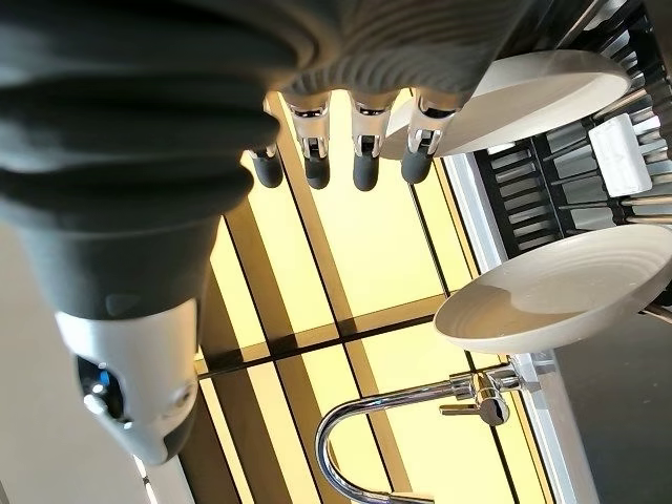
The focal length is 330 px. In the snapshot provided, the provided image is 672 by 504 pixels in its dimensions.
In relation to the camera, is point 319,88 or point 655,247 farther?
point 655,247

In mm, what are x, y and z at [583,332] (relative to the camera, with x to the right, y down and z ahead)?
(143, 34, 184)

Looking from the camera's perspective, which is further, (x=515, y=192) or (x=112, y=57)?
(x=515, y=192)

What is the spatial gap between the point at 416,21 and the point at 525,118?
33.4 centimetres

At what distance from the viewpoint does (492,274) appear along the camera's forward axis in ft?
1.229

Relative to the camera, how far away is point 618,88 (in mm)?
264

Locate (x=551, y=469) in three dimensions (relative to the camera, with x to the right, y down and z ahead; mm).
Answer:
(340, 295, 495)

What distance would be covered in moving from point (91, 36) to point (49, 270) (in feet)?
0.116

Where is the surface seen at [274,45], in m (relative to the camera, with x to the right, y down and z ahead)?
(-0.007, -0.035, 0.053)

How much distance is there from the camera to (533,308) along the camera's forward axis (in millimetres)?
309

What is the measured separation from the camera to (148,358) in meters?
0.065

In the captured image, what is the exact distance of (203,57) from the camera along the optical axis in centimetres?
4.8

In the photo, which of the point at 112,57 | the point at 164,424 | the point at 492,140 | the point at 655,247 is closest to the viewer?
the point at 112,57

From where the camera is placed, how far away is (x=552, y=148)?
449 millimetres

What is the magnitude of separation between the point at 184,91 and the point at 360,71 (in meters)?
0.045

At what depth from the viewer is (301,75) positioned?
76 millimetres

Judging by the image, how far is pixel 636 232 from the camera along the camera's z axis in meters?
0.276

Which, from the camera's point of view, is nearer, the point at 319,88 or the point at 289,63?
the point at 289,63

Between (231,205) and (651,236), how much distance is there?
33.2 centimetres

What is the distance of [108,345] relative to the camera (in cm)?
6.2

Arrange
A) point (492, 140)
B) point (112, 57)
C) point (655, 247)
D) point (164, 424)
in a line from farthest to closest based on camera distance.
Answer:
point (492, 140) > point (655, 247) > point (164, 424) > point (112, 57)

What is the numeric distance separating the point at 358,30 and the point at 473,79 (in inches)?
1.56

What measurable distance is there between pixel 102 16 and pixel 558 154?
0.539 metres
